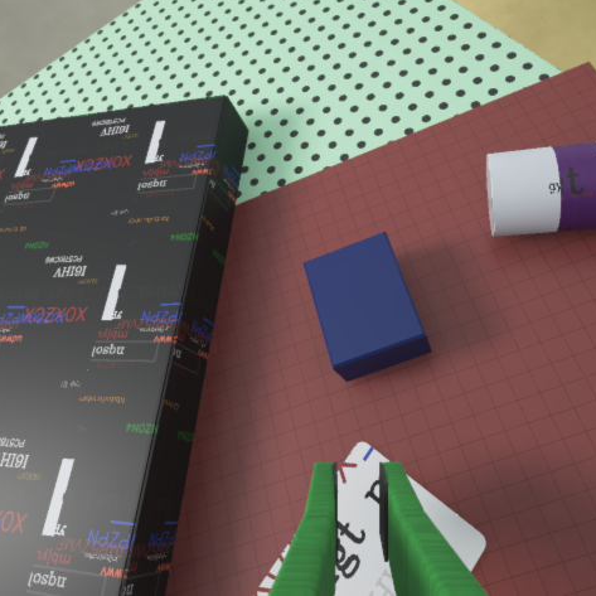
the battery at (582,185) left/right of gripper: right
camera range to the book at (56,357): 21.4 cm
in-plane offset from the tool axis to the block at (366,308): right by 0.5 cm, up by 5.5 cm
